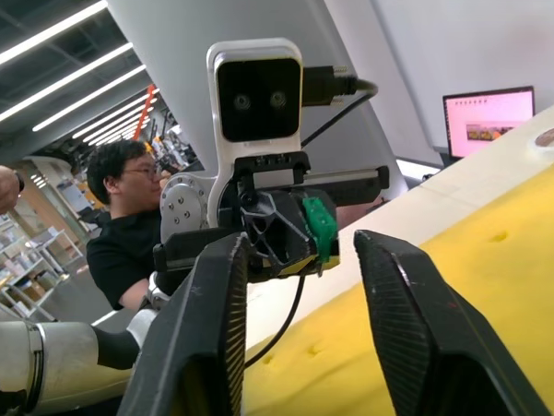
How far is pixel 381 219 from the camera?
65.4cm

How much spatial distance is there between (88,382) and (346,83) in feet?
0.959

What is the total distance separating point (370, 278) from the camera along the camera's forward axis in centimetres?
9.1

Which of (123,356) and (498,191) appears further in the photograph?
(498,191)

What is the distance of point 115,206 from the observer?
1.025 metres

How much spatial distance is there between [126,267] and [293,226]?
0.946 meters

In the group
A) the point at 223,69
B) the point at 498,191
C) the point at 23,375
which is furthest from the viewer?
the point at 498,191

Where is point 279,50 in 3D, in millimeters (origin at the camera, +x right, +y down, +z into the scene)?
(1, -75, 172)

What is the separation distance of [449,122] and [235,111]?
1.176m

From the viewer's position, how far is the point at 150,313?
33.3cm

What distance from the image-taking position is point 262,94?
17.9cm

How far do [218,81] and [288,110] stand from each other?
38 millimetres

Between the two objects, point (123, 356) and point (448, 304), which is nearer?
point (448, 304)

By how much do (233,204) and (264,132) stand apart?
0.041m

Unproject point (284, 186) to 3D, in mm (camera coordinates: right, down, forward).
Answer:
(4, -11, 188)

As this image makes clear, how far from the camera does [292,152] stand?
19.4 cm

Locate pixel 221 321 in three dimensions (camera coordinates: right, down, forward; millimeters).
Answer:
(-10, 20, 62)

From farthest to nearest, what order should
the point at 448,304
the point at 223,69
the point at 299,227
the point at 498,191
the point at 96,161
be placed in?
1. the point at 96,161
2. the point at 498,191
3. the point at 223,69
4. the point at 299,227
5. the point at 448,304

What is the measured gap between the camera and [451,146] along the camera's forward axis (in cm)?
119.2

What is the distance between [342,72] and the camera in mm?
199

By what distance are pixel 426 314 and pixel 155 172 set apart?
1.048 m

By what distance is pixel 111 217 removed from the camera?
41.58 inches

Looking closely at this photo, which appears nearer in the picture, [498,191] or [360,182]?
[360,182]
